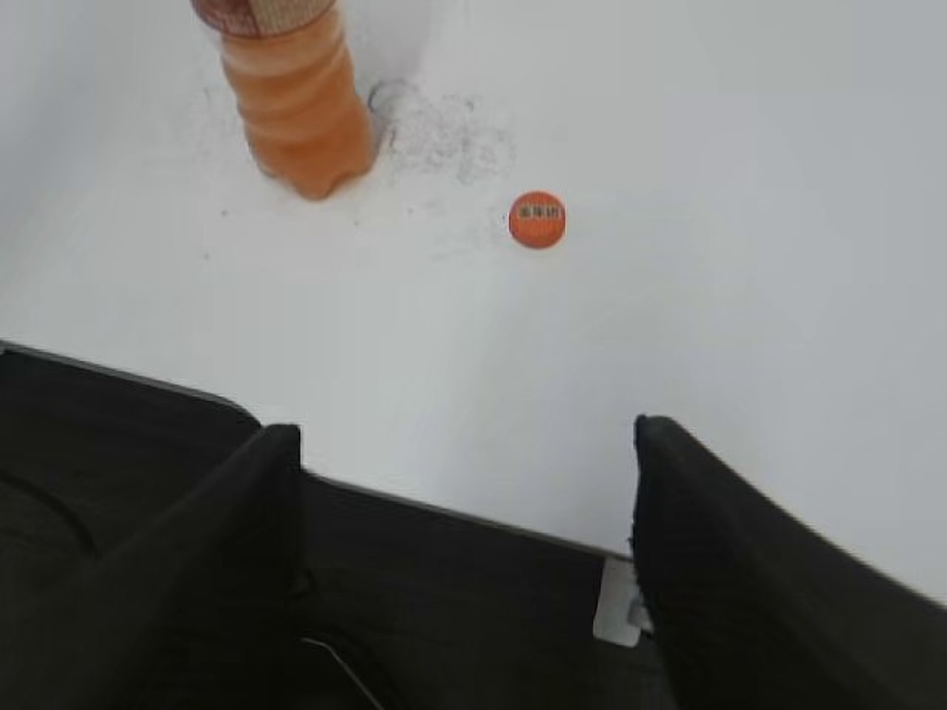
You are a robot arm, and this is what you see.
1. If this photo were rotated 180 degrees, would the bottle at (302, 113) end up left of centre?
No
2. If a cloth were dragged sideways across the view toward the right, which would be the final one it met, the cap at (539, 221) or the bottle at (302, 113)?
The cap
